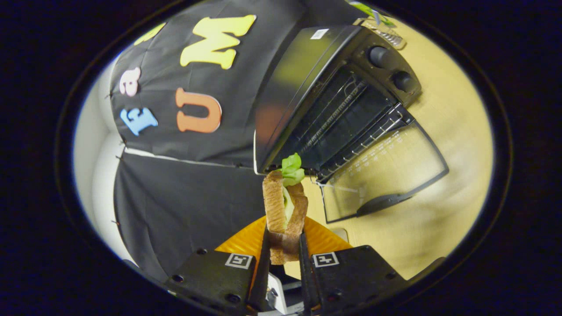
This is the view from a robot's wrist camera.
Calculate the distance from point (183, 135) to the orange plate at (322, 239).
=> Straight line: 95.5 cm.
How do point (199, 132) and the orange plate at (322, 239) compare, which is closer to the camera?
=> The orange plate at (322, 239), it seems.
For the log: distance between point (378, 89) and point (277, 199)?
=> It's about 21.4 cm.
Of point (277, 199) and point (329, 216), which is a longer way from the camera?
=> Point (329, 216).
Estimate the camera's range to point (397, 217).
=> About 17.8 cm.
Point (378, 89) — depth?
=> 14.6 cm.
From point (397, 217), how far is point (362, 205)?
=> 9.0 cm
